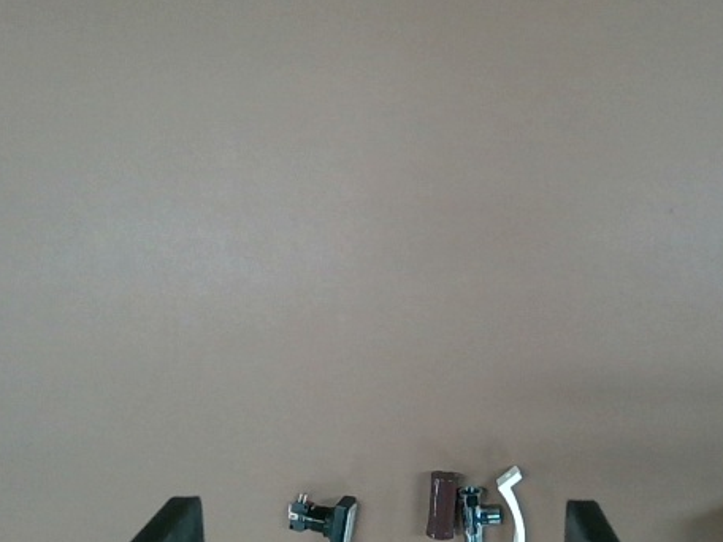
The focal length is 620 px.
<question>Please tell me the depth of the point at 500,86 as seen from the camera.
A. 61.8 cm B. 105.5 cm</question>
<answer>A</answer>
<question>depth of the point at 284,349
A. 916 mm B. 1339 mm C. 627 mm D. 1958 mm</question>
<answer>C</answer>
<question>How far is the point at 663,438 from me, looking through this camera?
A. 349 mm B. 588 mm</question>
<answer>B</answer>
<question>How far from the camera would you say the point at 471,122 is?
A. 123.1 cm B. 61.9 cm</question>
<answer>B</answer>
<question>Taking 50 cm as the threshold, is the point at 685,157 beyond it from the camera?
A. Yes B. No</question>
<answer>A</answer>
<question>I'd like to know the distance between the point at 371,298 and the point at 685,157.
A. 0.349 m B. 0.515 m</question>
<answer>A</answer>
